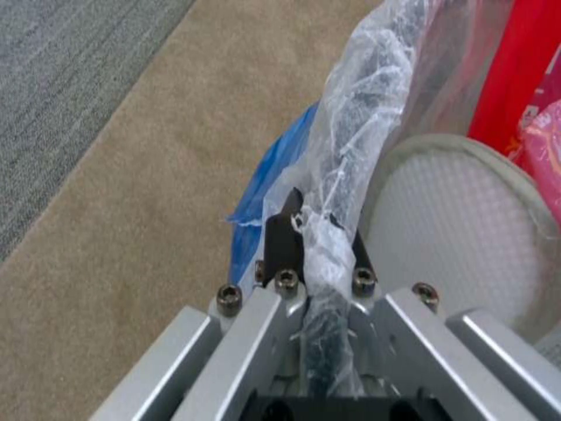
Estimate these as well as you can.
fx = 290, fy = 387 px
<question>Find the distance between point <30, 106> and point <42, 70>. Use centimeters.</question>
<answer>6.4 centimeters</answer>
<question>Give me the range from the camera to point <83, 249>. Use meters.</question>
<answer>0.394 meters</answer>
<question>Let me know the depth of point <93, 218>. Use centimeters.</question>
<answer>41.4 centimeters</answer>
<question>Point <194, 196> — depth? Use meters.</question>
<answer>0.467 meters</answer>
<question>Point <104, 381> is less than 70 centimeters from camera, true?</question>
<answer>yes</answer>
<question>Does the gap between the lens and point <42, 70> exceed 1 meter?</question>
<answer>no</answer>
